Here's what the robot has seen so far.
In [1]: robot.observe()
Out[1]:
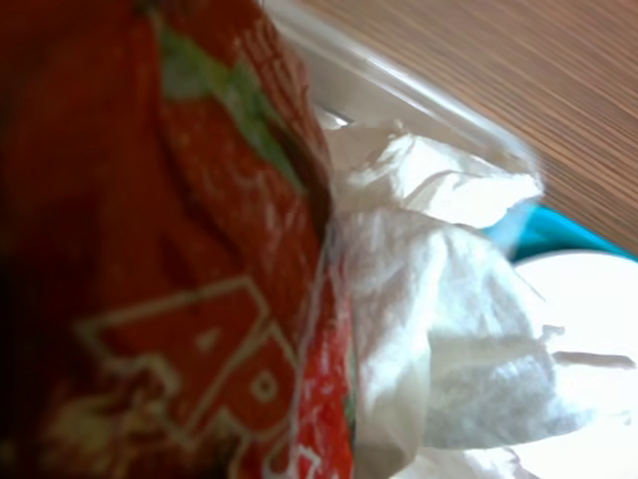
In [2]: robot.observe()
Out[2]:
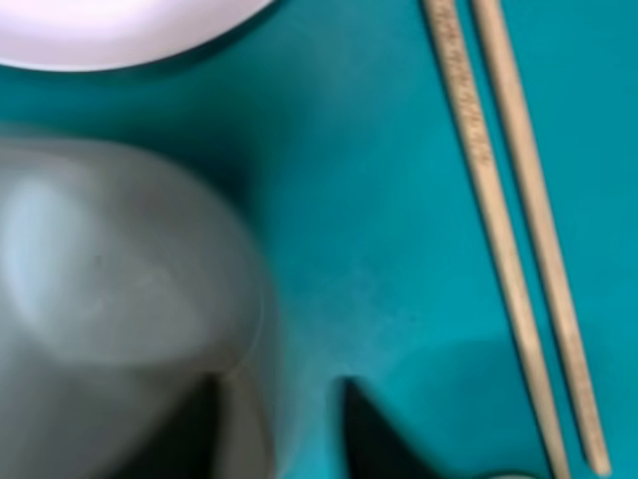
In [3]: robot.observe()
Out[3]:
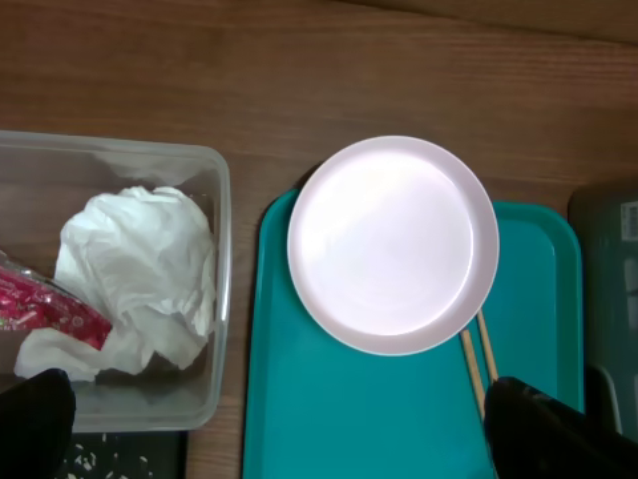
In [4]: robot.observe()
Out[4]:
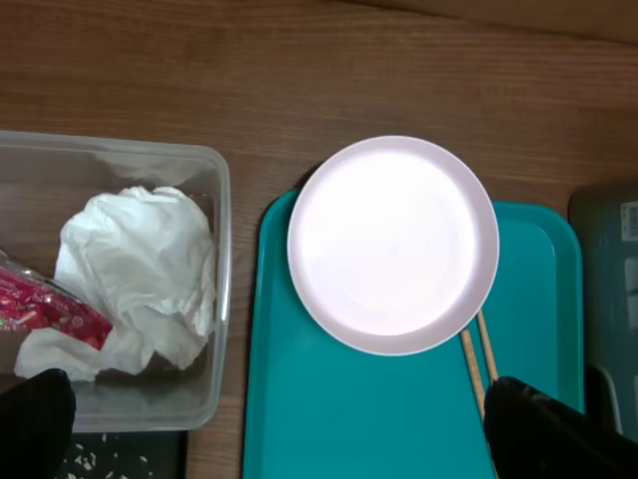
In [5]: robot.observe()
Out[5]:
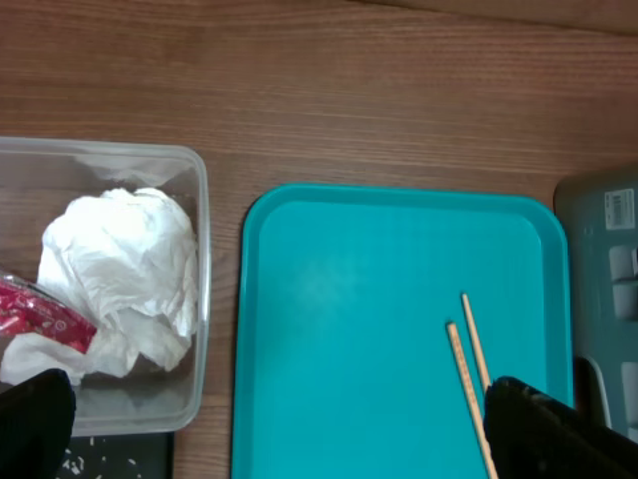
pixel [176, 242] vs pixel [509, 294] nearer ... Pixel [176, 242].
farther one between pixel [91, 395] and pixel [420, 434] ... Pixel [420, 434].
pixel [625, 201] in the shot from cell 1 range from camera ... 28.6 cm.
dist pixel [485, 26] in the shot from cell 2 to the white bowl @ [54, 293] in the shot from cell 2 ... 15.8 cm.
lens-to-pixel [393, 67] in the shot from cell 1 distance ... 24.1 cm.
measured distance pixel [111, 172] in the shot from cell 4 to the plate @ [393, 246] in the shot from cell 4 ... 24.9 cm.
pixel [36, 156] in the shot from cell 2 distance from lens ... 11.8 cm.
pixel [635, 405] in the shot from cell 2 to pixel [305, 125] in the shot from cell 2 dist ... 17.1 cm.
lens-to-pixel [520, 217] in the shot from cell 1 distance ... 26.8 cm.
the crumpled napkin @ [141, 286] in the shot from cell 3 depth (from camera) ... 33.3 cm.
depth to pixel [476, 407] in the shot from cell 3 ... 40.3 cm.
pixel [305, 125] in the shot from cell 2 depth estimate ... 13.8 cm.
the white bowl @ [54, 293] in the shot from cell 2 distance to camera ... 13.4 cm.
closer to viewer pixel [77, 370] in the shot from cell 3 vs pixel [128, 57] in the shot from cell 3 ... Pixel [77, 370] in the shot from cell 3.
